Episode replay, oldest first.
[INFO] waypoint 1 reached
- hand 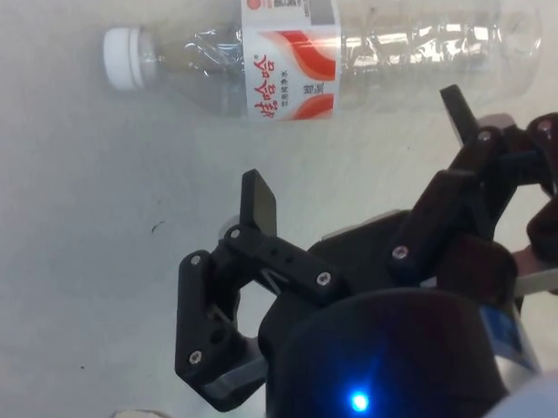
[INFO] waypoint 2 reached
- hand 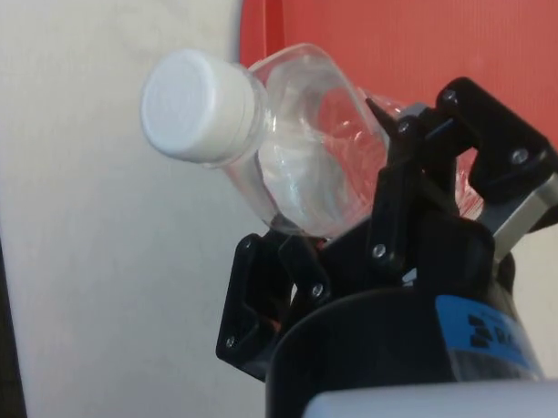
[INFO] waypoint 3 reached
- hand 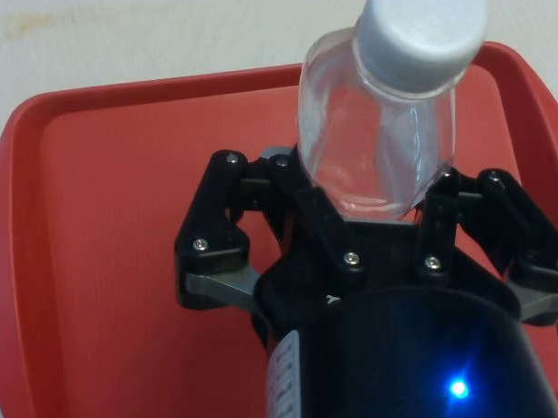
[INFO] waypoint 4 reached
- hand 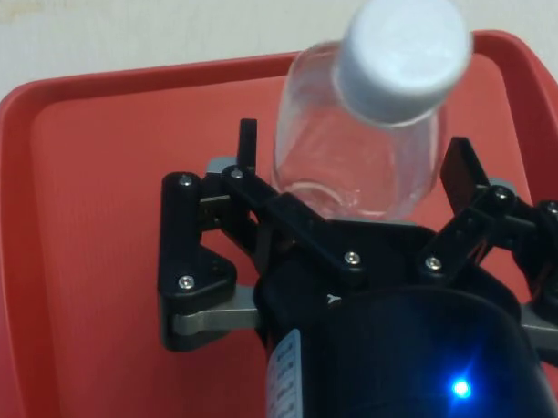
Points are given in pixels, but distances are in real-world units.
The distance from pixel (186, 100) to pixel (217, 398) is 7.5 inches.
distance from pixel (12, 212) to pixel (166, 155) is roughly 3.8 inches
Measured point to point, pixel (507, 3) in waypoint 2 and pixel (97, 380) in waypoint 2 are 19.7 inches apart.
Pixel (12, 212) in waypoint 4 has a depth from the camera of 12.8 inches.
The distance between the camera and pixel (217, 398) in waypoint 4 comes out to 13.3 inches.
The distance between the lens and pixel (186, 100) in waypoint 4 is 14.5 inches.
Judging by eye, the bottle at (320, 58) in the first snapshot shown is 10.9 inches from the camera.
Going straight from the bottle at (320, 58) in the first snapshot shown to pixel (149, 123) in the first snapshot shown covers 5.6 inches.
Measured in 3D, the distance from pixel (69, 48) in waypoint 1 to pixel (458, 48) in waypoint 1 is 8.7 inches.
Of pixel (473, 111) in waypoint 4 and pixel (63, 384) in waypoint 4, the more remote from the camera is pixel (473, 111) in waypoint 4.
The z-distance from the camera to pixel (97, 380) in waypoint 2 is 21.2 inches.
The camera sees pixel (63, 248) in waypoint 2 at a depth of 20.4 inches.
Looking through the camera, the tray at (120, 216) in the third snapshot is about 14.3 inches away.
